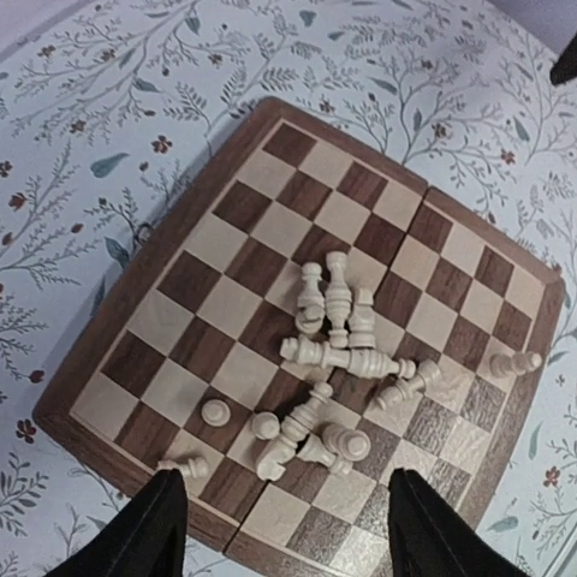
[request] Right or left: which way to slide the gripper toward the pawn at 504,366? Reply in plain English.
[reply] The pawn at 504,366? right.
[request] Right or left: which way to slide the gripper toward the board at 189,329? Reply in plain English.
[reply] The board at 189,329? left.
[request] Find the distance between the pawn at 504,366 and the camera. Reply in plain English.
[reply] Estimated at 24.1 centimeters.
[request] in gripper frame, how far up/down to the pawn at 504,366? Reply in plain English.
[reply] The up/down offset of the pawn at 504,366 from the tool axis, in the gripper's frame, is 6.6 centimeters down.
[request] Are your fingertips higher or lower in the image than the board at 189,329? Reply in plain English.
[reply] The fingertips are lower in the image.
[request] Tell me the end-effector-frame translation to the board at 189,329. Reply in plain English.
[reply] Move the gripper 5.9 centimeters left, 4.1 centimeters down and 14.1 centimeters forward.
